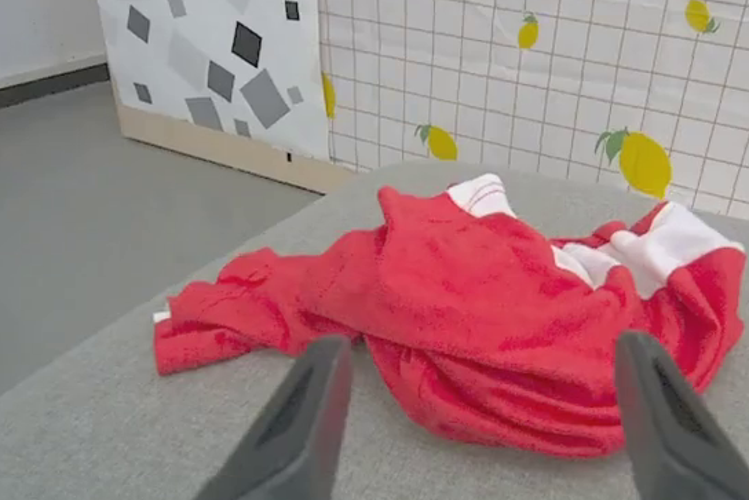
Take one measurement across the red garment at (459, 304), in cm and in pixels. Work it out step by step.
Physical size ≈ 24.9 cm
Endpoints: (224, 268), (730, 347)
Apparent size = √((730 − 224)² + (347 − 268)²) = 512 px
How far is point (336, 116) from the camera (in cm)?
119.4
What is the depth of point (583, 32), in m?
0.938
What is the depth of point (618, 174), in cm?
100.9
